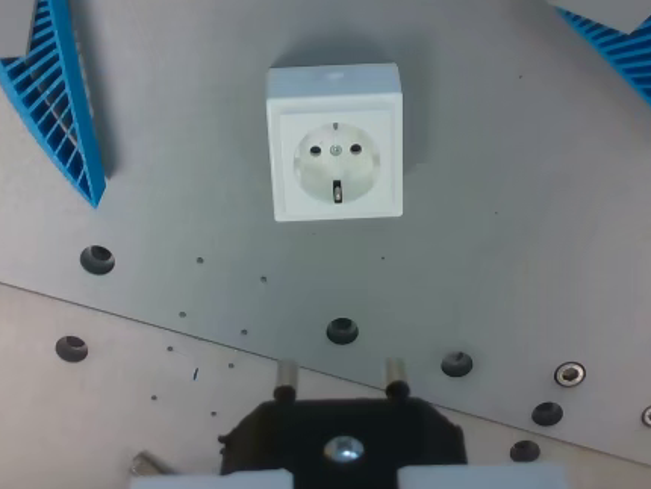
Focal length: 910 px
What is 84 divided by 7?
12

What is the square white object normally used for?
Plugging in electrical devices

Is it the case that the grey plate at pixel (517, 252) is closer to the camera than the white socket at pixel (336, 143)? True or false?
false

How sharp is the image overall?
Slightly soft, with the nearest parts blurry

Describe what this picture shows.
A white power socket sits on a grey metal surface with drilled holes, with blue ribbed pieces at the top corners and part of a black gripper at the bottom.

